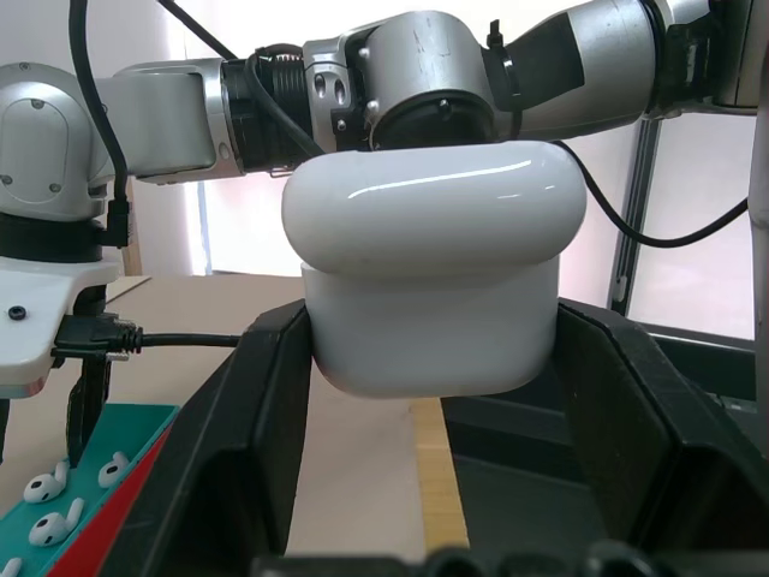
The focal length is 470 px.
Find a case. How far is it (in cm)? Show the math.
Location: (430, 271)
Endpoints: (304, 280), (557, 265)
Size in pixels = √((557 − 304)² + (280 − 265)²) = 253 px
Actual size ≈ 4.7 cm
Depth = focal length × actual size / size in pixels = 470 × 4.7 / 253 = 8.7 cm
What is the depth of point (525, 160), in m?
0.07
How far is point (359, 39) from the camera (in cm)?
22.6
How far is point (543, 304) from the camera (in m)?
0.09
